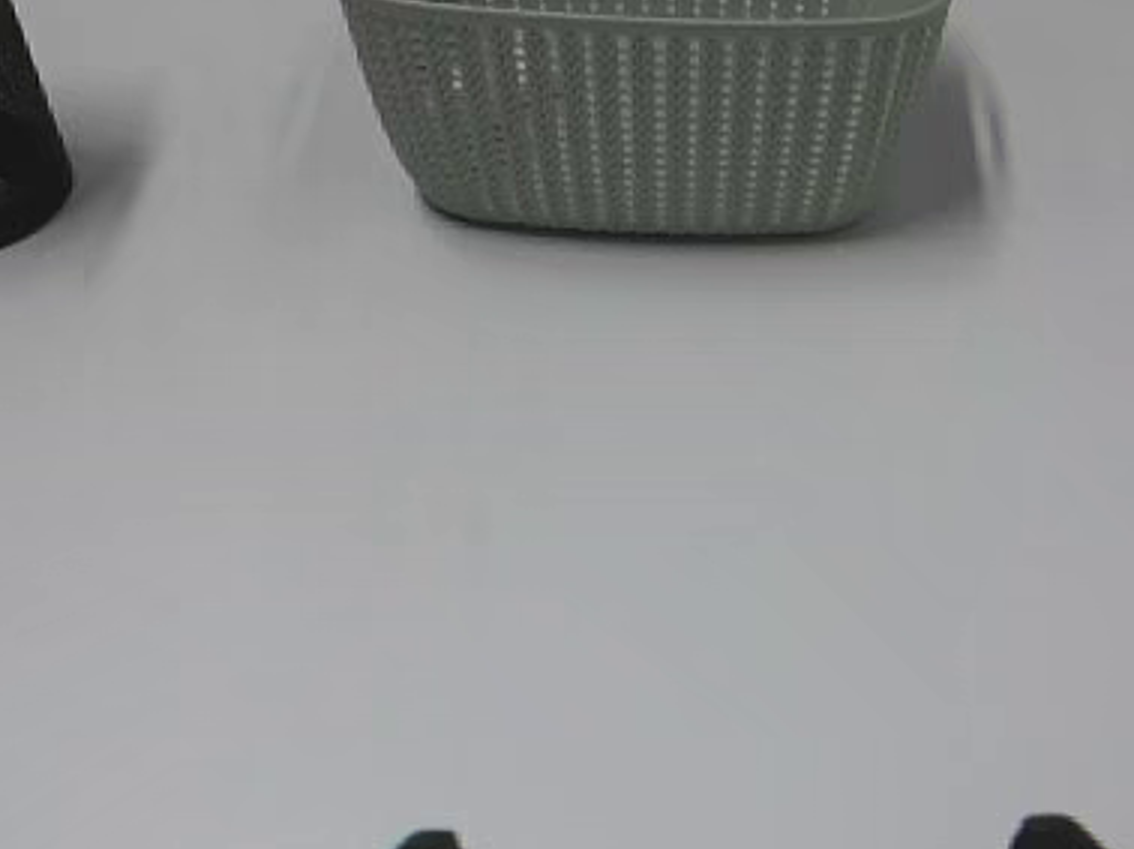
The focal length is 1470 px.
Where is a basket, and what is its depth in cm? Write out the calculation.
Position in the image: (625, 103)
Opposite edges: (376, 103), (910, 103)
Size in the image = 910 - 376 = 534 px
True size ≈ 17.1 cm
Depth = focal length * true size / size in the image = 1470 * 17.1 / 534 = 47.1 cm
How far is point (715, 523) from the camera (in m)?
0.43
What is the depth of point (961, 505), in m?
0.44
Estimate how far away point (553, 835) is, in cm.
36.7
